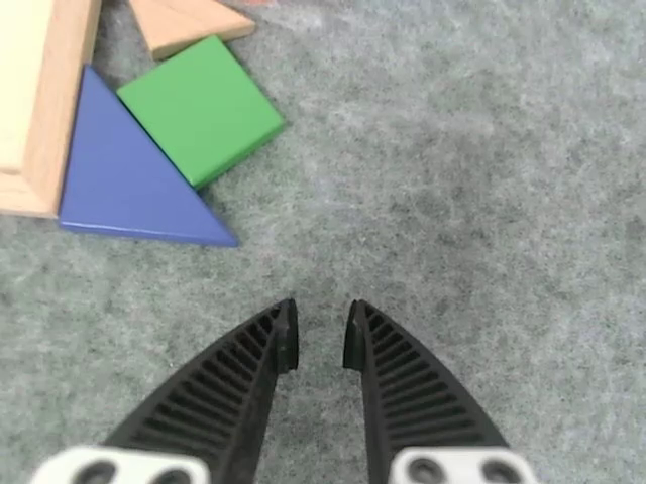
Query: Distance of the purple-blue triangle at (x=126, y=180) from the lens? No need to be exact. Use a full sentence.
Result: The camera is separated from the purple-blue triangle at (x=126, y=180) by 128 millimeters.
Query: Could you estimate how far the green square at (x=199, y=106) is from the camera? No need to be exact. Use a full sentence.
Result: The z-distance from the camera to the green square at (x=199, y=106) is 137 millimeters.
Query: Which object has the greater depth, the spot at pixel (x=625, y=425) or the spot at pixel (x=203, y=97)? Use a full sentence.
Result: When the spot at pixel (x=625, y=425) and the spot at pixel (x=203, y=97) are compared by camera distance, the farther is the spot at pixel (x=625, y=425).
